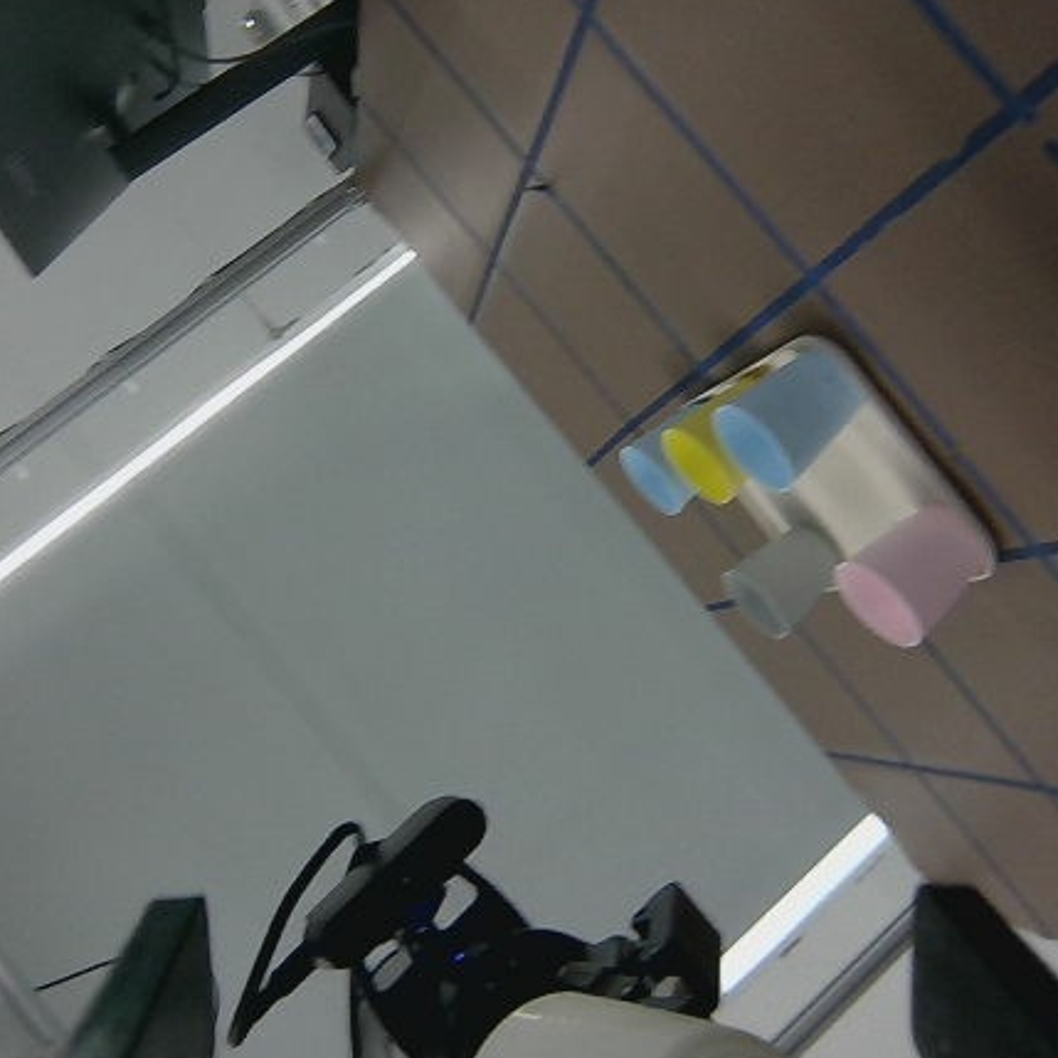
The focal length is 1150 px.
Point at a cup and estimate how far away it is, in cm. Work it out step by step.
Location: (898, 588)
Edges: (861, 622), (966, 518)
Apparent size = √((966 − 861)² + (622 − 518)²) = 148 px
True size ≈ 10.7 cm
Depth = focal length × true size ÷ apparent size = 1150 × 10.7 ÷ 148 = 83.1 cm
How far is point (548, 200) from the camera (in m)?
1.02
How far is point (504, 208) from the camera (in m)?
1.11
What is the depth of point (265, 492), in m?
2.61
